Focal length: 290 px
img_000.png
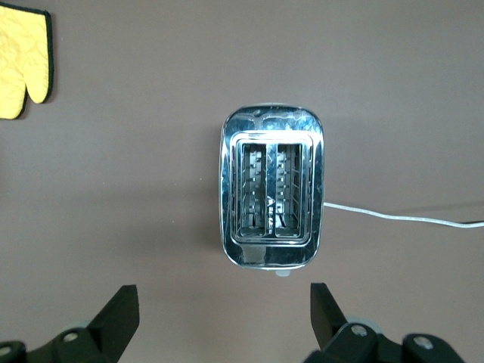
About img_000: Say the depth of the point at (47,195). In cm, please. 63.3
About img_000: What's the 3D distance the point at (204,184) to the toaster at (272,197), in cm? 22.5
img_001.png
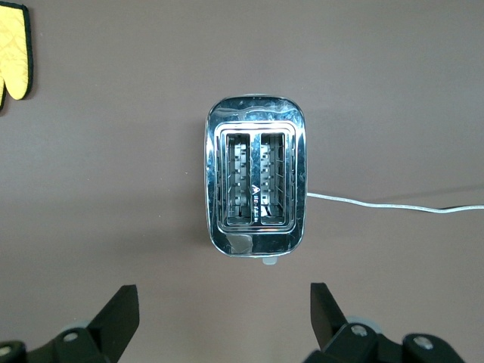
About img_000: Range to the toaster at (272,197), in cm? 43.0
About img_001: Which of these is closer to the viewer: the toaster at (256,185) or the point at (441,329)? toaster at (256,185)
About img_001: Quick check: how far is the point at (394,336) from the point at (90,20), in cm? 94.2
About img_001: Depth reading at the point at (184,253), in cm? 63.9
